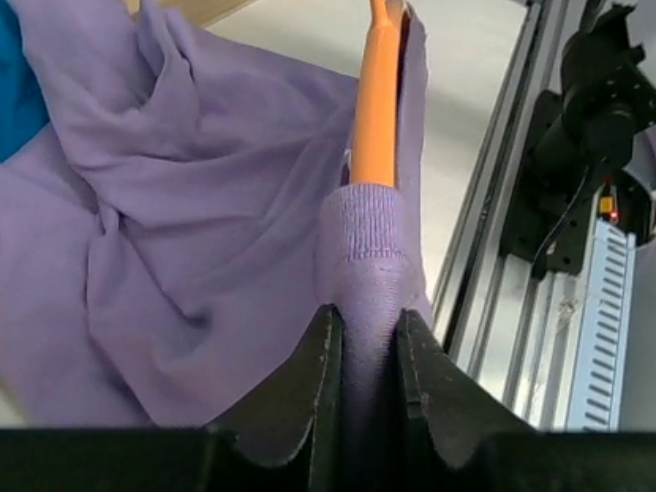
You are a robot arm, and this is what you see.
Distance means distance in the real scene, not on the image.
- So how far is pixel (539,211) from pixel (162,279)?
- About 30.5 cm
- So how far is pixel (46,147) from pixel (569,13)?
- About 56.6 cm
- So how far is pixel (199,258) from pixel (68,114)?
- About 11.5 cm
